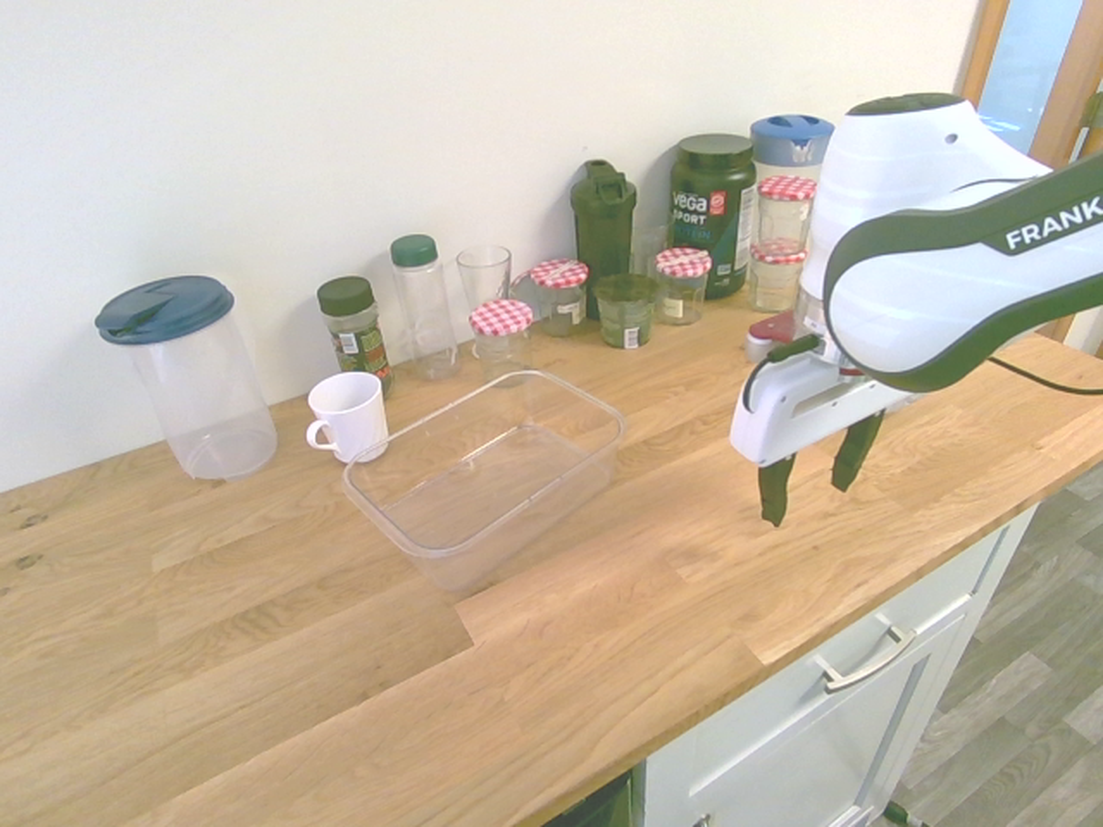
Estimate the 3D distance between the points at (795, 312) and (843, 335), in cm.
14.6
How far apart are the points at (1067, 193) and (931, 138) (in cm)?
14.0
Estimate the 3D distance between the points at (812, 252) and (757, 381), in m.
0.10
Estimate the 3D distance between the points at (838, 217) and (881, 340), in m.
0.13
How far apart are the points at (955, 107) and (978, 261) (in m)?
0.15
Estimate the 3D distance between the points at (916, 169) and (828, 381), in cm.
16.2
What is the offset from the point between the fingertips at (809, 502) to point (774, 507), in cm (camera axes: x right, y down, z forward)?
-4.4, 0.0, -3.5
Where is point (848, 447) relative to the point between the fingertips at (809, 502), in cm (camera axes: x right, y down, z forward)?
3.2, -5.2, -1.1
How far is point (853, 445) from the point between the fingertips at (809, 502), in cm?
6.6
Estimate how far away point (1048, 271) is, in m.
0.31
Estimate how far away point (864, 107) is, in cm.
44.2
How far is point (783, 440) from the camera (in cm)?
53.3
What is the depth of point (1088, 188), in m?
0.29
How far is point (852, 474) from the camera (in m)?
0.64
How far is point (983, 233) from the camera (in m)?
0.32
